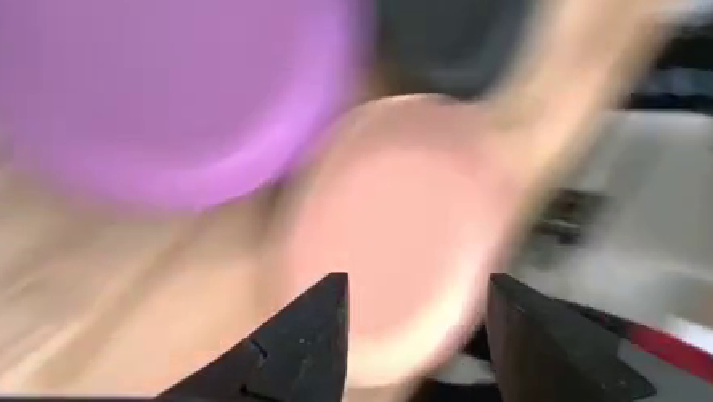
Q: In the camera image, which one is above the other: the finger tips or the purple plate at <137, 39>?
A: The purple plate at <137, 39>.
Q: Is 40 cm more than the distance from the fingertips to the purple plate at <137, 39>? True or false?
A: True.
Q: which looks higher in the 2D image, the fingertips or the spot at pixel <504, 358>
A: The fingertips.
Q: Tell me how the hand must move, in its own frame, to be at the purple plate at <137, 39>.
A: Left: 12.4 cm / up: 4.6 cm / forward: 16.0 cm.
